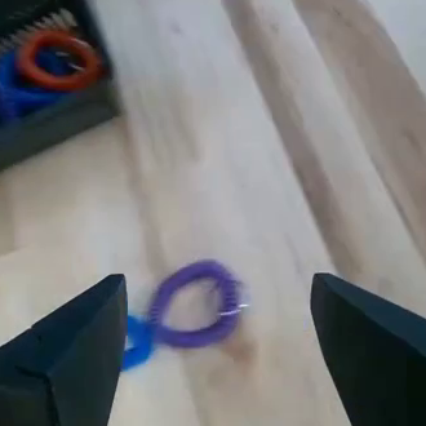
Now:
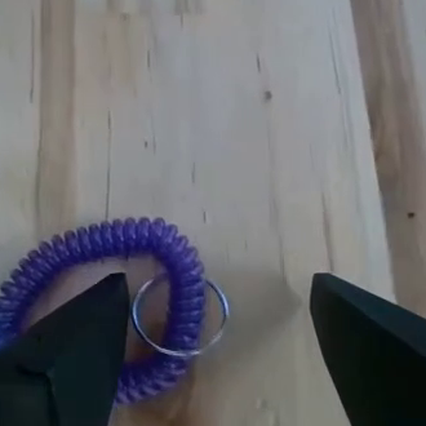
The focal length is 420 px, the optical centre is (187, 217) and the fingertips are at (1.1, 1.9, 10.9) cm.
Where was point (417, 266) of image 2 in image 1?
[340, 247]
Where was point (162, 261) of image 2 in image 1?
[214, 277]
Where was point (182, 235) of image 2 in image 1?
[221, 263]
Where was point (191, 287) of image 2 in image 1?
[230, 285]
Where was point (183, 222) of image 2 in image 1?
[221, 257]
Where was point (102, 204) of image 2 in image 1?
[181, 258]
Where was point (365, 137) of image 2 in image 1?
[298, 190]
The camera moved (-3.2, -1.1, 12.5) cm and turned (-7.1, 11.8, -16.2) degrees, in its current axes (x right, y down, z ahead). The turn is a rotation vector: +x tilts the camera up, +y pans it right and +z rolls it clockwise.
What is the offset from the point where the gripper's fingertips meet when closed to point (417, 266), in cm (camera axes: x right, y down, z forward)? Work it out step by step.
Match in image 1: (340, 247)
Lens distortion: small
Without the rotation = (340, 247) rotated by (7.1, -11.8, 16.2) degrees = (242, 223)
Disparity in x = 242 − 417 = -175 px
Pixels from centre = 242 − 187 = 55 px
Depth = (focal length × move right − pixels from centre × move ahead) ÷ disparity = (420 × (-3.2) − 55 × 12.5) ÷ (-175) = (-1344 − 687.5) ÷ (-175) = -2031.5 ÷ (-175) = 11.6 cm
Right of the camera = (x − centre x) × depth ÷ focal length = (417 − 187) × 11.6 ÷ 420 = 6.4 cm
Down from the camera = (y − centre y) × depth ÷ focal length = (266 − 217) × 11.6 ÷ 420 = 1.4 cm
Offset = (right, down, depth) − fingertips = (6.4, 1.4, 11.6) − (1.1, 1.9, 10.9) = (5.3, -0.5, 0.7) cm
Between the fingers? no
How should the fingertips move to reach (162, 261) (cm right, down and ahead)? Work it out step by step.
Match in image 1: (214, 277)
Lens distortion: small
Without the rotation = (214, 277) rotated by (7.1, -11.8, 16.2) degrees = (118, 218)
Disparity in x = 118 − 162 = -44 px
Pixels from centre = 118 − 187 = -69 px
Depth = (focal length × move right − pixels from centre × move ahead) ÷ disparity = (420 × (-3.2) − (-69) × 12.5) ÷ (-44) = (-1344 − (-862.5)) ÷ (-44) = -481.5 ÷ (-44) = 10.9 cm
Right of the camera = (x − centre x) × depth ÷ focal length = (162 − 187) × 10.9 ÷ 420 = -0.6 cm
Down from the camera = (y − centre y) × depth ÷ focal length = (261 − 217) × 10.9 ÷ 420 = 1.1 cm
Offset = (right, down, depth) − fingertips = (-0.6, 1.1, 10.9) − (1.1, 1.9, 10.9) = (-1.7, -0.8, 0.0) cm
Between the fingers? yes
